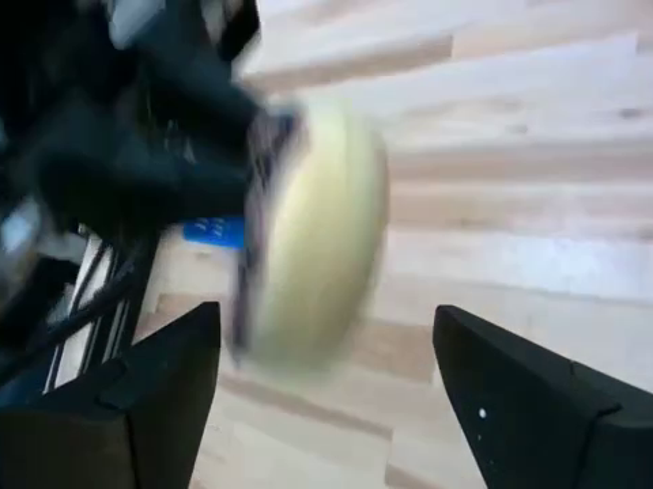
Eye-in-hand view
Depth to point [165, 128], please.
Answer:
about 15.4 cm
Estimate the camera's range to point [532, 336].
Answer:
about 34.4 cm
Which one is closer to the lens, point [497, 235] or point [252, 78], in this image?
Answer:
point [497, 235]
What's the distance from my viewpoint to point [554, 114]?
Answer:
about 38.1 cm
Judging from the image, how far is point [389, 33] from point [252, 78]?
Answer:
about 20.0 cm
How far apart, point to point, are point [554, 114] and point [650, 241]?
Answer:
about 12.5 cm
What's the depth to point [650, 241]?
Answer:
about 32.5 cm
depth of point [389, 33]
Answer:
about 49.4 cm
